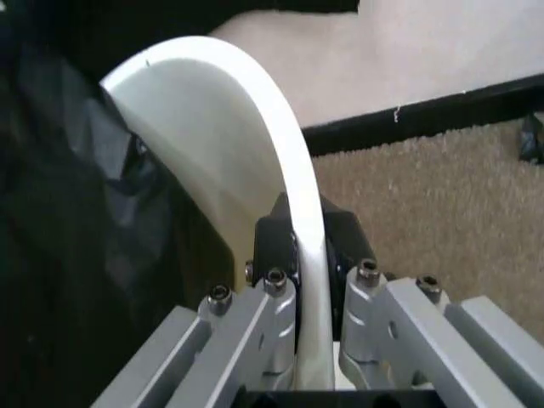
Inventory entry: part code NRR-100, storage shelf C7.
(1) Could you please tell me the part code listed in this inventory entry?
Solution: The part code listed is NRR-100.
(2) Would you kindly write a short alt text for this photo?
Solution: A metal gripper closes around the edge of a curved white object, with dark plastic on one side and carpet on the other.
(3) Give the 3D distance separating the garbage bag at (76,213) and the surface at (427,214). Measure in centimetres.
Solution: 37.6
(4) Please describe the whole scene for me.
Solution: A gripper with silver arms and visible bolts reaches in from the bottom, with the edge of a curved white object between its two sides. Shiny, wrinkled black material fills the left, while a brownish carpet is visible on the right. A black strip separates the carpet from a pale surface at the top right.
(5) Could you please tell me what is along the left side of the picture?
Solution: It looks like wrinkled black plastic, similar to a garbage bag.
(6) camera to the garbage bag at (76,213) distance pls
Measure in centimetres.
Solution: 16.3
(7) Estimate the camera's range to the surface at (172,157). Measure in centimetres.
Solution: 20.7
